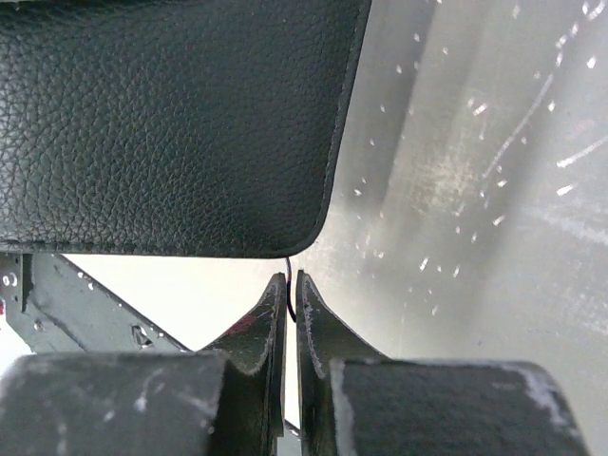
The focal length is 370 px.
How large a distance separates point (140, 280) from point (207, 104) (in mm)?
188

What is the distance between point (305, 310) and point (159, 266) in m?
0.172

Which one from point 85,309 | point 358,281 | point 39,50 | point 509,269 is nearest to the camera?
point 39,50

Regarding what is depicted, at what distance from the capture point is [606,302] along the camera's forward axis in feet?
0.401

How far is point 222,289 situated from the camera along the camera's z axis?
0.218 m

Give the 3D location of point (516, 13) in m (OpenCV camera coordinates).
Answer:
(0.072, -0.074, 0.124)

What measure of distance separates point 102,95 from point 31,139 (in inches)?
0.88

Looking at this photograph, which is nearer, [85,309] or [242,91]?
[242,91]

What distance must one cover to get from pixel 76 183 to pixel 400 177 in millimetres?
116

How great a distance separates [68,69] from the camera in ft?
0.326

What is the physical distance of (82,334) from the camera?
0.309 m

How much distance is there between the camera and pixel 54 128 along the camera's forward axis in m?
0.102

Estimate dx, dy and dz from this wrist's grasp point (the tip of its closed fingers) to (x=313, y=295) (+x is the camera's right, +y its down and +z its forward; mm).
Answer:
(7, 0, -31)

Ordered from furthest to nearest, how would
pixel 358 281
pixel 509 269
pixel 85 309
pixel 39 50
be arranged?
pixel 85 309 > pixel 358 281 > pixel 509 269 > pixel 39 50

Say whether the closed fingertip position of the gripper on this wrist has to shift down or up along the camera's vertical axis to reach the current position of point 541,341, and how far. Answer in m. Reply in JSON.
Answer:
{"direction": "down", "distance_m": 0.020}

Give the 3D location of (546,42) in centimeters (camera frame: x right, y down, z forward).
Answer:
(8.0, -6.2, 12.1)

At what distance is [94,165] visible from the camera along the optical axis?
0.107 metres

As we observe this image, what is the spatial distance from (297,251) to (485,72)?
0.303ft

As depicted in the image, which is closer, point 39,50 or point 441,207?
point 39,50

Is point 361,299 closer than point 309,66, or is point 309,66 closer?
point 309,66

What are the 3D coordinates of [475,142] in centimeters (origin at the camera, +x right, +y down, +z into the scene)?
(6.3, -3.3, 13.7)

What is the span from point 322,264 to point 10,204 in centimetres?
12.1

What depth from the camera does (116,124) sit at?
0.347 feet

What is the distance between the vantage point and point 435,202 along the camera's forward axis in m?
0.147

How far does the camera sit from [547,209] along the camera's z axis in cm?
12.7

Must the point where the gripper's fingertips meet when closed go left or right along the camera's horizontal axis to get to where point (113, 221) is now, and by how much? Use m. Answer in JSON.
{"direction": "left", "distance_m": 0.054}

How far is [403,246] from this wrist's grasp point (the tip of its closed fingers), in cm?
4.8
